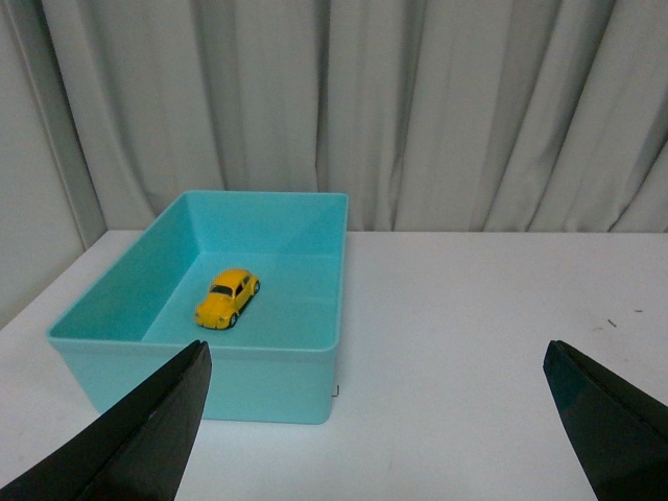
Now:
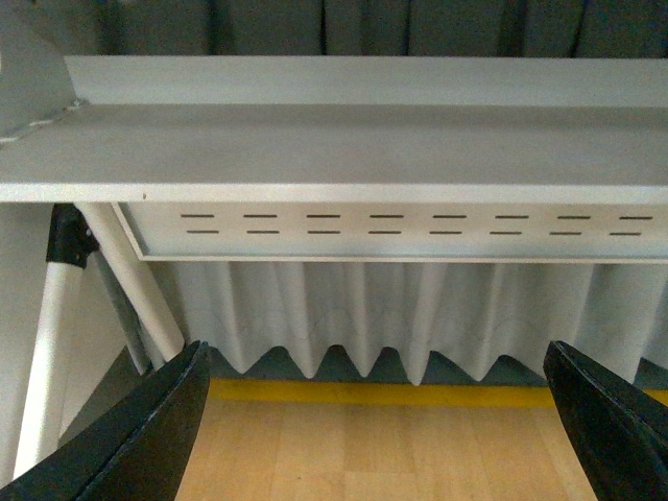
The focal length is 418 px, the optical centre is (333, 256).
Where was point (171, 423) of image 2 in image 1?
on the gripper
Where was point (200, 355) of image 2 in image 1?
on the gripper
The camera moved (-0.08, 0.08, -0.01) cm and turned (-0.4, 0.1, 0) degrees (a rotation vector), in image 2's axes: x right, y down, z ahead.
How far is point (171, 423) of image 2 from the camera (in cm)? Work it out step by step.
Same point in image 1: it moves with the camera, so can't triangulate
Estimated depth ≈ 8.0 cm
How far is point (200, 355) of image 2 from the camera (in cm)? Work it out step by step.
Same point in image 1: it moves with the camera, so can't triangulate
Estimated depth ≈ 9.3 cm
